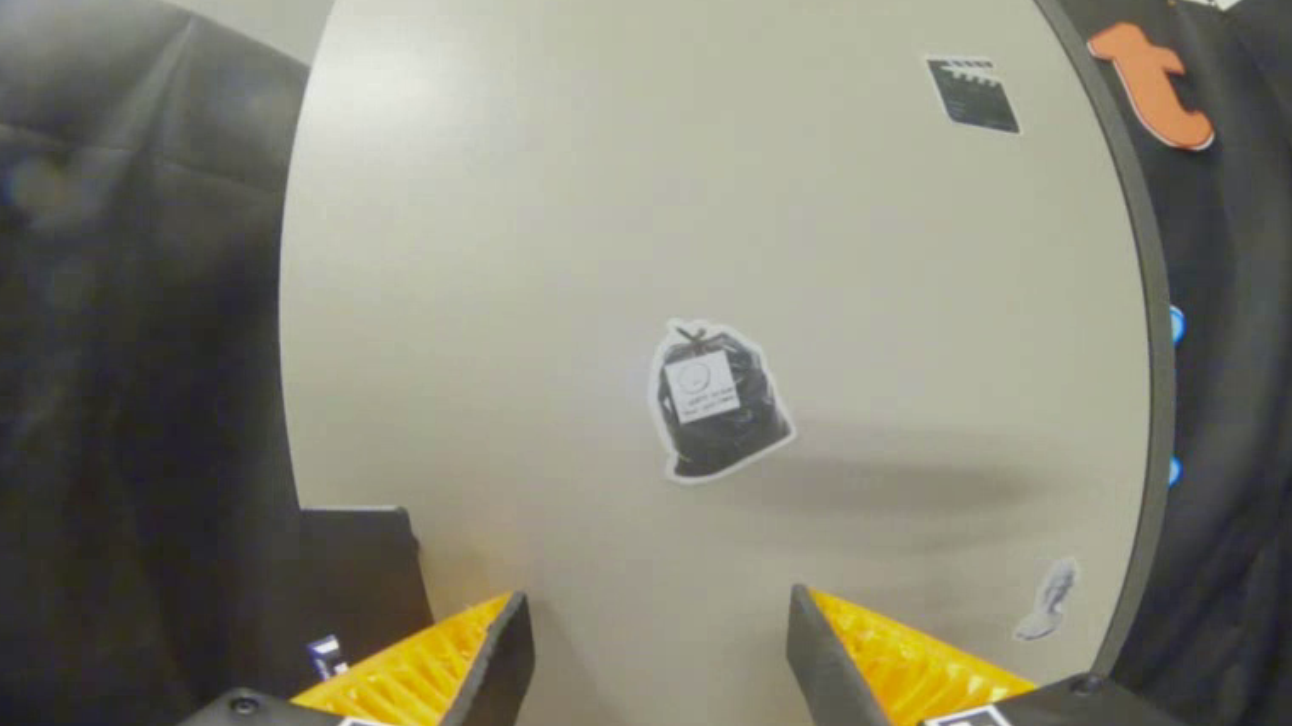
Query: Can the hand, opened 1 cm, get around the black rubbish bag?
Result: no
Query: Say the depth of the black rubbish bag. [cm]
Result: 15.3
